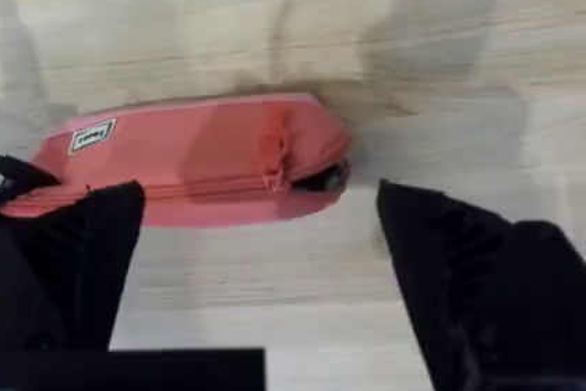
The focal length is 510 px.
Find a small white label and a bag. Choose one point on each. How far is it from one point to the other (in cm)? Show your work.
Small white label: at (91, 134), depth ≈ 35.0 cm
Bag: at (233, 159), depth ≈ 29.4 cm
Difference in the image plane ≈ 10.2 cm
Depth difference = 35.0 - 29.4 = 5.6 cm
Straight-line distance = √(difference in the image plane² + depth difference²) = √(10.2² + 5.6²) = 11.6 cm
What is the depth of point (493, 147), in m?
0.35
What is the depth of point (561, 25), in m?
0.32
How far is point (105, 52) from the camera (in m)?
0.38
